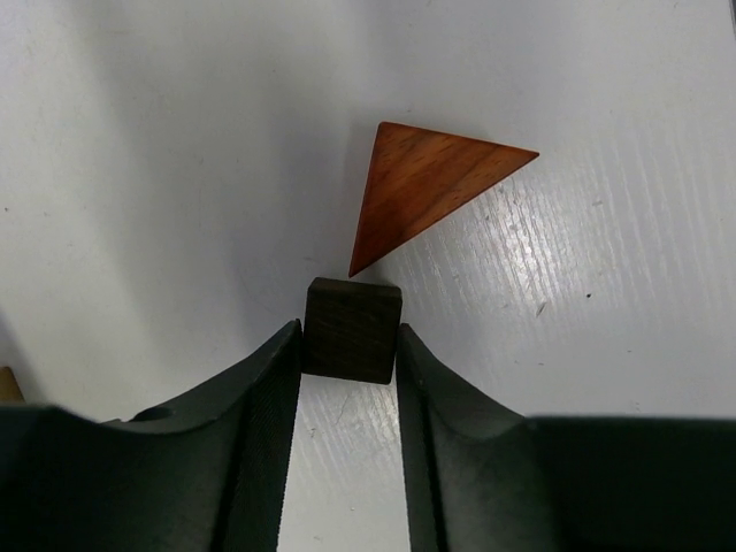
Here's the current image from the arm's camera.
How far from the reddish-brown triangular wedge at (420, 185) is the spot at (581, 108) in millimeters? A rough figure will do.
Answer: 63 mm
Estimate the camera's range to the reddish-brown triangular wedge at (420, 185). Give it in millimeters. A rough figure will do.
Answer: 117 mm
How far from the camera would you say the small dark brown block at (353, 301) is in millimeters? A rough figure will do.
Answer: 139 mm
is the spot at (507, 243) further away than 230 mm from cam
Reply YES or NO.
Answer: NO
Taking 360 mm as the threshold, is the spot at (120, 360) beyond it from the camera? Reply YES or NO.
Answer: NO
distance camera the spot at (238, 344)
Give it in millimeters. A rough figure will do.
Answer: 161 mm
